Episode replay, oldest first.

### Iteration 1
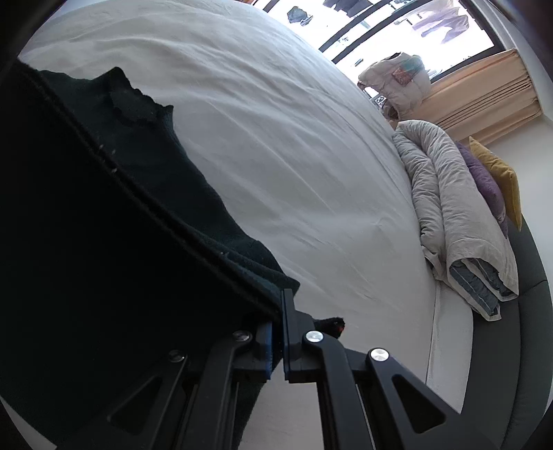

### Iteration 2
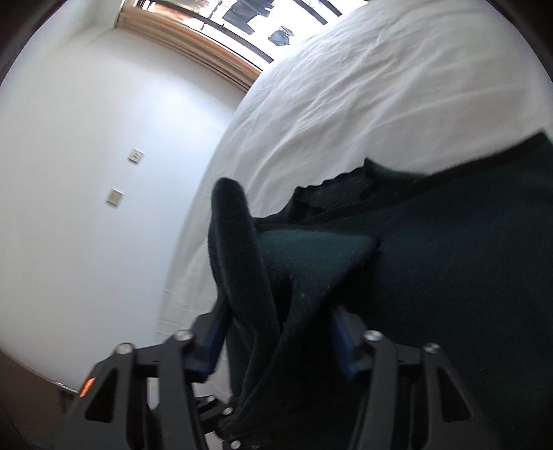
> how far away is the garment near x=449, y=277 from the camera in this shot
9.5 cm, roughly.
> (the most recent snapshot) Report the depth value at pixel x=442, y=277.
9.9 cm or so.
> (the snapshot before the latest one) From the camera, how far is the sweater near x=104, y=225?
It's about 11.8 cm away.
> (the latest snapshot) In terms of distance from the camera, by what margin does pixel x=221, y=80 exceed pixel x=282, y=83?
Close to 127.7 cm.
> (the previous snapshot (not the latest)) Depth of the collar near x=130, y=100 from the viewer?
16.0 cm.
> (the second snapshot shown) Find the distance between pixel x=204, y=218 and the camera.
Its depth is about 50.6 cm.
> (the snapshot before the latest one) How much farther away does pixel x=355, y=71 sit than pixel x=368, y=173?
I'd say 119.0 cm.
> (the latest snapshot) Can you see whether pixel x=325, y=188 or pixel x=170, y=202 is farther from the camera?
It's pixel x=170, y=202.
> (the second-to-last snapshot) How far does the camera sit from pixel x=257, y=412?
About 16.1 cm.
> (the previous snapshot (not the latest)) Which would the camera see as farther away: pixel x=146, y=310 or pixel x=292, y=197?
I think pixel x=292, y=197.
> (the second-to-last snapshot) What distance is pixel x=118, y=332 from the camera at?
It's roughly 11.1 cm from the lens.
